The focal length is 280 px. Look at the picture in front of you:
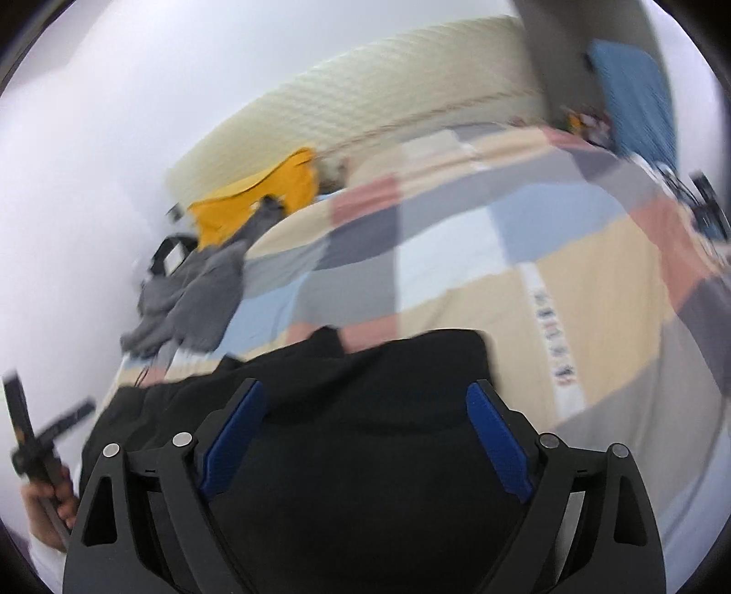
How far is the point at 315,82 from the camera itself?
0.788 meters

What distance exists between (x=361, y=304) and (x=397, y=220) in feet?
0.742

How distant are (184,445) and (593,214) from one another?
1.787 ft

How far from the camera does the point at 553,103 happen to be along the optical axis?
689 mm

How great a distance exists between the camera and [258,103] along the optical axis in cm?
84.0

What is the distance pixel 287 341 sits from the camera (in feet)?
1.416

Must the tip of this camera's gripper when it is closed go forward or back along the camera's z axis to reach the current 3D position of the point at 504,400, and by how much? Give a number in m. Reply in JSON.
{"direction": "forward", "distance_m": 0.105}

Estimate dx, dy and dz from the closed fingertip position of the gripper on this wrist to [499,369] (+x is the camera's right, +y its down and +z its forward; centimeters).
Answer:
(14.0, 3.1, 13.3)

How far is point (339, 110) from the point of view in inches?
33.57

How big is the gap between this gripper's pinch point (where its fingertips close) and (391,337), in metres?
0.241

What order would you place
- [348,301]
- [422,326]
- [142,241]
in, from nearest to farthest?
[422,326] → [348,301] → [142,241]

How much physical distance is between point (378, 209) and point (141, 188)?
153.0 cm

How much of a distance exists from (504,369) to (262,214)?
0.858 m

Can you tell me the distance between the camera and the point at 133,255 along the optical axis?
1.245 metres

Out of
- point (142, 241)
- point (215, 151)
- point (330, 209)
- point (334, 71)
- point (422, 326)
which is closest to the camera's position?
point (422, 326)

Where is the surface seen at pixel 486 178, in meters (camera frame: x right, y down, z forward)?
(0.262, -0.269, 0.513)

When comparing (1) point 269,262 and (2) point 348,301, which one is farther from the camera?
(1) point 269,262

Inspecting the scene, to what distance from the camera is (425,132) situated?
0.870 meters

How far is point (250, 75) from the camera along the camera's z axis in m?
0.805

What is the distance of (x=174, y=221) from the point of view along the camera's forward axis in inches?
51.93

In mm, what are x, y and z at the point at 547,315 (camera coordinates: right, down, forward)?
(216, 12, 278)

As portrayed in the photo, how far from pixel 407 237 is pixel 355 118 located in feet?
2.220

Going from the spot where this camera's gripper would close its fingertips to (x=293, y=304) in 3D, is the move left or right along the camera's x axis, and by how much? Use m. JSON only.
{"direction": "left", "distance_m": 0.129}

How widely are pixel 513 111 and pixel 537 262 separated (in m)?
0.845

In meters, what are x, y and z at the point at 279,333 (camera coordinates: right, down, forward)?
(-0.142, 0.049, 0.464)

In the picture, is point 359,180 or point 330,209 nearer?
point 330,209

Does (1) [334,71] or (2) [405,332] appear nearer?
(2) [405,332]
